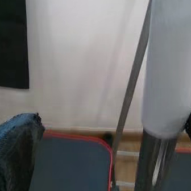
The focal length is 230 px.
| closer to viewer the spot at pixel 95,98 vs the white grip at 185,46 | the white grip at 185,46 |
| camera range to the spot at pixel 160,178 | 116 mm |
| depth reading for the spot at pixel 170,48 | 75 mm |
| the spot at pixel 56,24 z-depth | 571 mm |
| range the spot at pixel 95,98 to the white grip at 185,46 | 710 mm |
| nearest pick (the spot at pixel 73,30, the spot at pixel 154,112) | the spot at pixel 154,112 |
